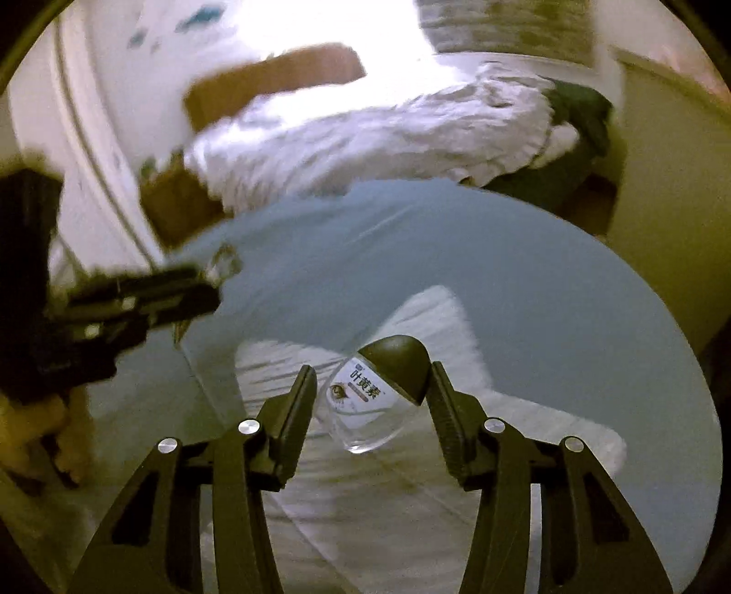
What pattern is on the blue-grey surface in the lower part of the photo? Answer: It has a big pale star shape on it.
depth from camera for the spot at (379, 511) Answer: 0.098 metres
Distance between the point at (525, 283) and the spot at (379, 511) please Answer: 0.158 metres
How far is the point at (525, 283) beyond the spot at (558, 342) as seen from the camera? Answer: 0.032 metres
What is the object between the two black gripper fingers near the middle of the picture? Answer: It is a small clear bottle with a dark cap and a white label.
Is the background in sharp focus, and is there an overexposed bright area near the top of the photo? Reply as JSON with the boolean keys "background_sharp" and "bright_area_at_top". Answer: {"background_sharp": false, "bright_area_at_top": true}
